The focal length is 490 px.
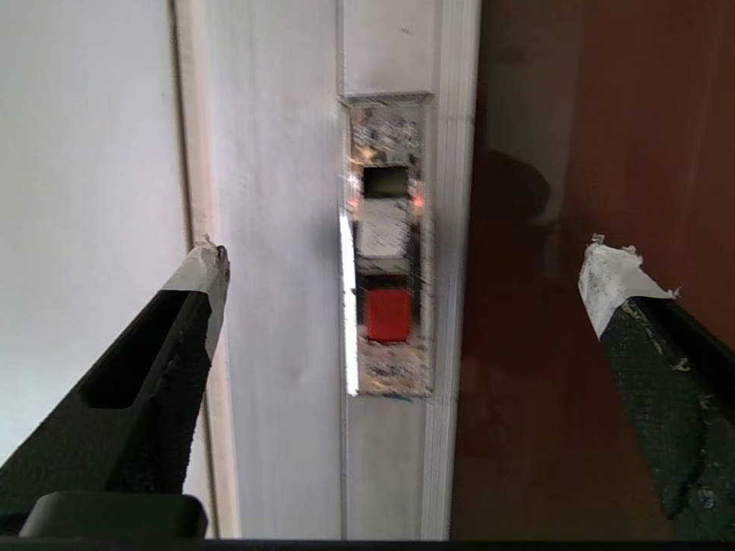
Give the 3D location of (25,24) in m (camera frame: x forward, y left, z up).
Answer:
(0.344, 0.241, 0.177)

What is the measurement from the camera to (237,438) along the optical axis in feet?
1.181

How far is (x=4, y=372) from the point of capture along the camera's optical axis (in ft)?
1.353

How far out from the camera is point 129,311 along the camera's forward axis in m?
0.387

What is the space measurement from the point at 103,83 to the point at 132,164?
0.193ft

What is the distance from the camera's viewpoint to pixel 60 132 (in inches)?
14.24

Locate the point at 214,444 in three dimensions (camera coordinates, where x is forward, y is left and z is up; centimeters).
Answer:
(39.5, 12.3, -13.6)

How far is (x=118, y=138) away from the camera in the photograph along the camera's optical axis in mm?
358

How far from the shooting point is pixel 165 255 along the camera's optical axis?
0.374 meters

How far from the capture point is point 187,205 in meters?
0.367

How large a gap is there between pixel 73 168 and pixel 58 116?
38 millimetres

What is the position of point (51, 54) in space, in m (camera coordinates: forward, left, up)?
(0.348, 0.224, 0.157)

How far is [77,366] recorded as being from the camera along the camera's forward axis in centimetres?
40.4

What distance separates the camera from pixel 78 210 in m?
0.374

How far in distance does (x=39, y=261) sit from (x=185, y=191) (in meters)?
0.137

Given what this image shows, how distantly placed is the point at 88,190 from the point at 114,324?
106mm

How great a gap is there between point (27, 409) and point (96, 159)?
0.742ft

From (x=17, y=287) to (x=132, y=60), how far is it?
0.673 feet
